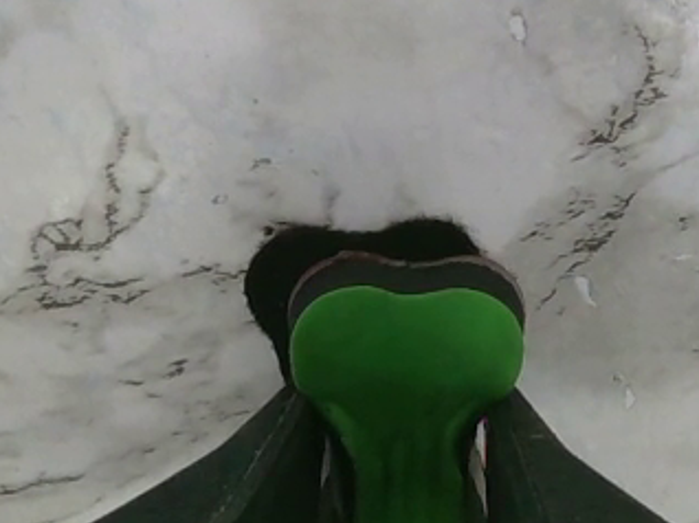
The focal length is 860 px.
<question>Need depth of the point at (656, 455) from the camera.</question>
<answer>161 mm</answer>
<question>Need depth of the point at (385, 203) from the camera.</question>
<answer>136 mm</answer>
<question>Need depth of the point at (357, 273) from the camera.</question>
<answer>127 mm</answer>
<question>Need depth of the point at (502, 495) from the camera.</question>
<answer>123 mm</answer>
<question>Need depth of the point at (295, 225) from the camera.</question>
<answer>138 mm</answer>
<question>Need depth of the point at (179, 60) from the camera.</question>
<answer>126 mm</answer>
